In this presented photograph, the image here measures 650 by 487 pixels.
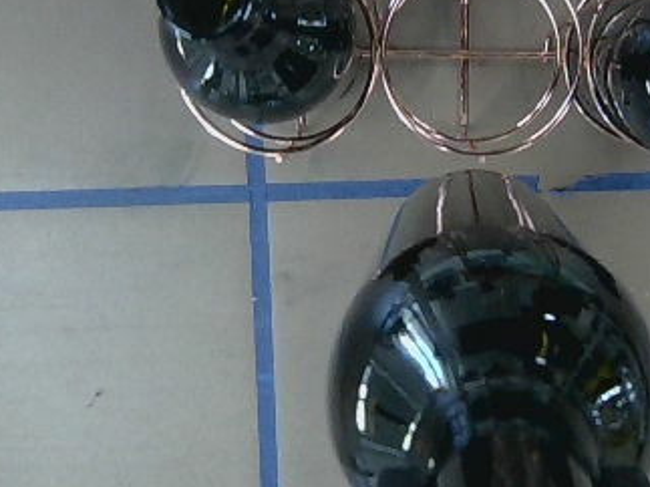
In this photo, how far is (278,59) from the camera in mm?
319

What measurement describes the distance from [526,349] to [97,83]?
38.1cm

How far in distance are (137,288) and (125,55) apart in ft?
0.417

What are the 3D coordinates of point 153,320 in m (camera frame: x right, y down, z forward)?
(-0.093, 0.042, 0.535)

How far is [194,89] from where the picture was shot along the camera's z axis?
0.343 metres

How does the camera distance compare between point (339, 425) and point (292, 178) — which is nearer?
point (339, 425)

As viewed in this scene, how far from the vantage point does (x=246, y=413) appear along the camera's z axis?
1.775 ft

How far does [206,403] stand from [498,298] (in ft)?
1.225

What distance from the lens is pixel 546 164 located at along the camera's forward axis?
497 millimetres

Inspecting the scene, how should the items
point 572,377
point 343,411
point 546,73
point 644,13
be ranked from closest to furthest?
point 572,377 → point 343,411 → point 644,13 → point 546,73

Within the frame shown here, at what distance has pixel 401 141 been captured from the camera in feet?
1.647

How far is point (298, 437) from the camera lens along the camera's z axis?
54.1 centimetres

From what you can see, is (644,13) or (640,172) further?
(640,172)

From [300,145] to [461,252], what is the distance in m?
0.275

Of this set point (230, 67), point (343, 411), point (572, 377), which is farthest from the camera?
point (230, 67)

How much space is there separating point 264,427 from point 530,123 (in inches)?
8.92

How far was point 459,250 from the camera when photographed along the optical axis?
20.8cm

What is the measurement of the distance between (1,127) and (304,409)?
22.5 cm

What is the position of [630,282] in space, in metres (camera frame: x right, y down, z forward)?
(0.171, 0.023, 0.507)

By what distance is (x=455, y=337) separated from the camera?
0.186 metres

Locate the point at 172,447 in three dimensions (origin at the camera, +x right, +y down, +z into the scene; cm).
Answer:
(-8.5, 11.4, 54.9)

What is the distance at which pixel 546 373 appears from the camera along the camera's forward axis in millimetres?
177

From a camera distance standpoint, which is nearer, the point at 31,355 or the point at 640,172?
the point at 640,172
